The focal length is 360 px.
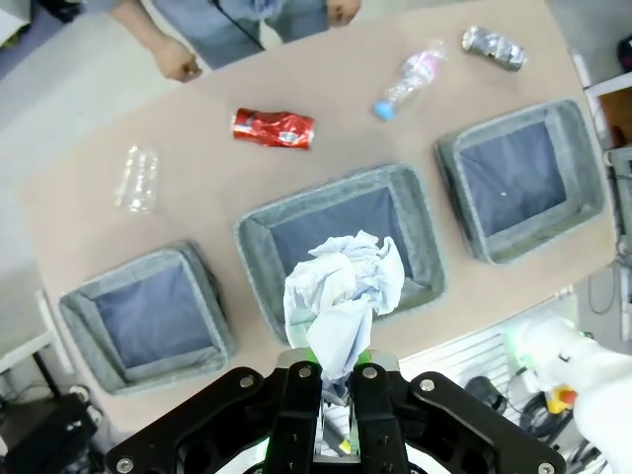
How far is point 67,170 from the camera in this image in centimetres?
57.7

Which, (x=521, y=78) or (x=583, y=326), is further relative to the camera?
(x=583, y=326)

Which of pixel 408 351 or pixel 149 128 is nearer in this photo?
pixel 149 128

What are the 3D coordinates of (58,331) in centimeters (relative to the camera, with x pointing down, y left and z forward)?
(48.3, 139.8, 152.1)

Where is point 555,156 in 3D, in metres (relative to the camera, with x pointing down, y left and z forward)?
(-0.160, -0.447, 0.564)

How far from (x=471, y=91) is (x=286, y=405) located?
623 millimetres

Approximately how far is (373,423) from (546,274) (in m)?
0.675

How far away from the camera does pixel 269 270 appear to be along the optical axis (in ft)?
1.934

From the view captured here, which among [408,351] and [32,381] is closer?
[408,351]

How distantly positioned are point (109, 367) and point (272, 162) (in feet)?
1.635

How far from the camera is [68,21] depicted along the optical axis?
1.302 m

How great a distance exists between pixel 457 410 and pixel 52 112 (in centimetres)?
201.4

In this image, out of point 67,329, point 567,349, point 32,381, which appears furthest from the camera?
point 32,381

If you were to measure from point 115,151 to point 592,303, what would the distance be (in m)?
2.127

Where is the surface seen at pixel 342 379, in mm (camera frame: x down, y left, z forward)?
(49, -8, 119)

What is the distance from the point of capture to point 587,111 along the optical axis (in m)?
0.555

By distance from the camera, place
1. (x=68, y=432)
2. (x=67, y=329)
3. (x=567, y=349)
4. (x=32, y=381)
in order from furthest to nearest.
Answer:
(x=32, y=381) > (x=68, y=432) > (x=567, y=349) > (x=67, y=329)

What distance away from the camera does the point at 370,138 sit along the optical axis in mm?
570

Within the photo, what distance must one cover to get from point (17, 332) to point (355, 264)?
2346mm

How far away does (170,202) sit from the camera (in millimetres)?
586

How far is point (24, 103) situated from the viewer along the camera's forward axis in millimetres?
1356

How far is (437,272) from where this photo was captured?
1.805ft

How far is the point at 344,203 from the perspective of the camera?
22.85 inches
